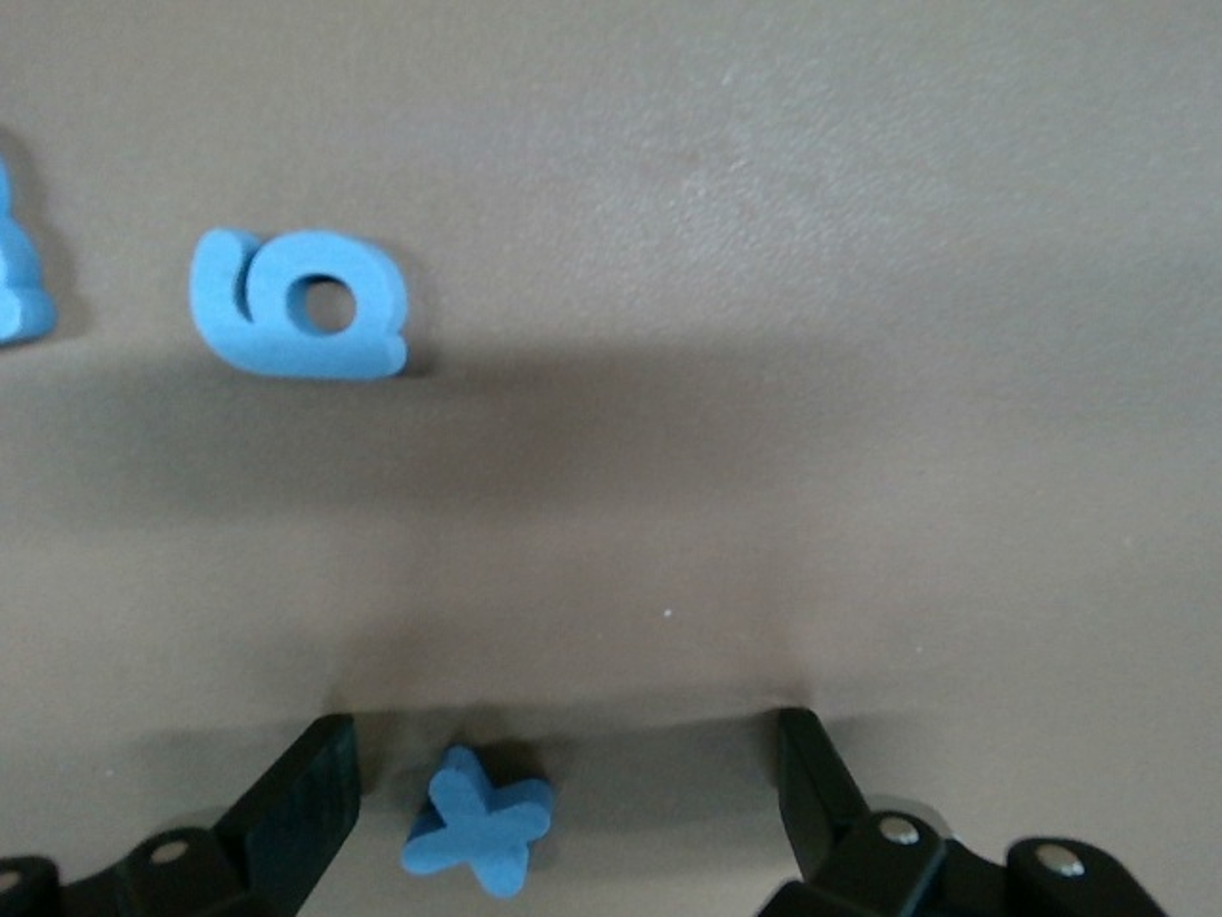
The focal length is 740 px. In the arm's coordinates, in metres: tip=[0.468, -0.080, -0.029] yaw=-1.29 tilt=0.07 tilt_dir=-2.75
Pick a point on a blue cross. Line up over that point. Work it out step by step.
Blue cross: at (480, 816)
Spot straight below the gripper: (566, 730)
Gap right in the picture ≈ -0.015 m
Gap up in the picture ≈ -0.001 m
Picture right, in the arm's axes = (cos(yaw), sin(yaw)) = (cos(-1.29), sin(-1.29)) = (0.277, -0.961)
Picture up, in the arm's axes = (-sin(yaw), cos(yaw)) = (0.961, 0.277)
Move = gap right · picture right + gap up · picture up = -0.015 · (0.277, -0.961) + (-0.001) · (0.961, 0.277) = (-0.005, 0.014) m
New position = tip + move = (0.468, -0.080) + (-0.005, 0.014) = (0.463, -0.066) m
Distance to move = √((-0.005)² + 0.014²) = 0.015 m
Lined up already (within 0.02 m)? 0.015 < 0.02, so yes
